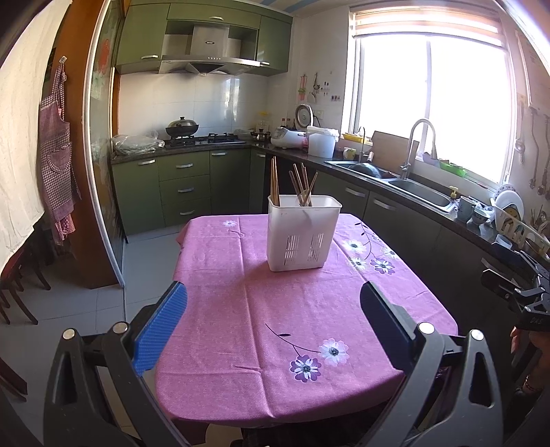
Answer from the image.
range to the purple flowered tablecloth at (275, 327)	33 cm
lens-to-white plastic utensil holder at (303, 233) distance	42 cm
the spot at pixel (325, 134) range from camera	137 cm
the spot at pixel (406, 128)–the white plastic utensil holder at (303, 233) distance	148 cm
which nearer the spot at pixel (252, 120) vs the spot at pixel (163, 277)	the spot at pixel (163, 277)
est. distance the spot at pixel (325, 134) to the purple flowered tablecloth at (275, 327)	137 cm
